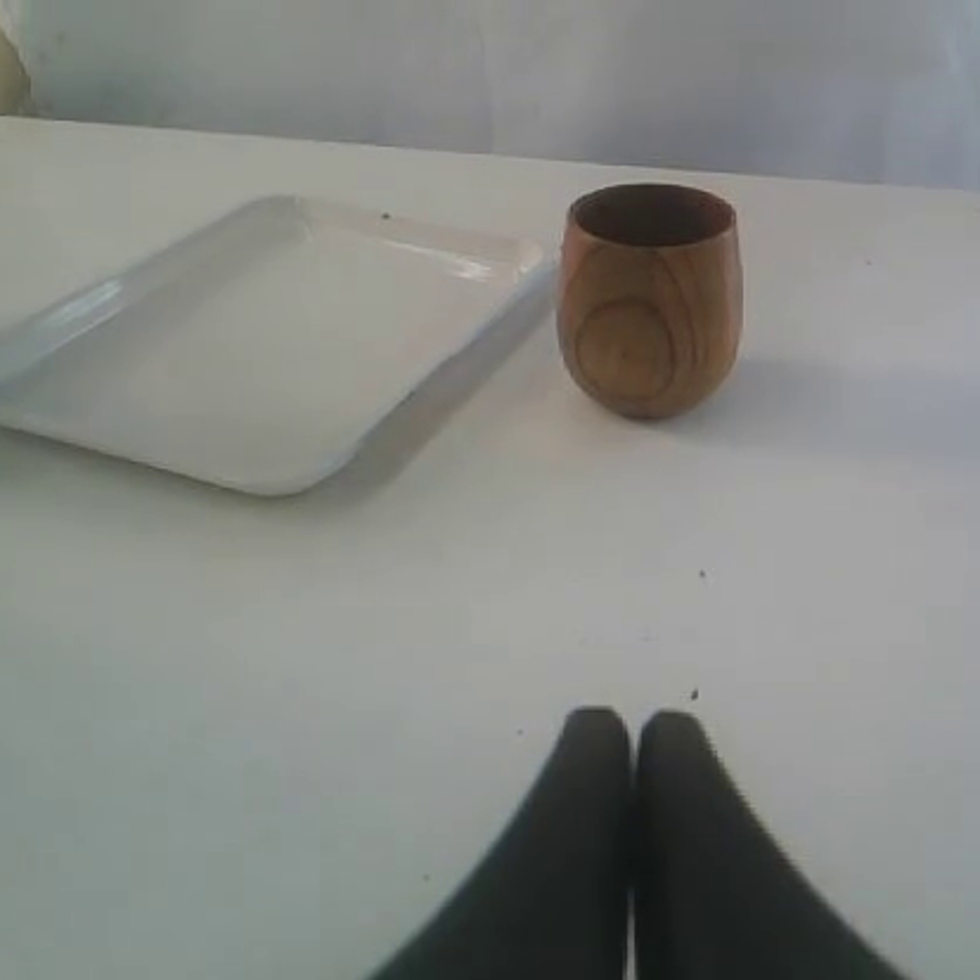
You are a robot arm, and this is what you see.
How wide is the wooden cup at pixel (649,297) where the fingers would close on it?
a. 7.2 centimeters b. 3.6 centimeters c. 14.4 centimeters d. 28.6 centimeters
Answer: a
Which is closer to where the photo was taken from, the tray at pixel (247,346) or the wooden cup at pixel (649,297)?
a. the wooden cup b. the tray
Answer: a
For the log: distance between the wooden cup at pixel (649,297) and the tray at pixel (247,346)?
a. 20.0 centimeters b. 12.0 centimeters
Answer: a
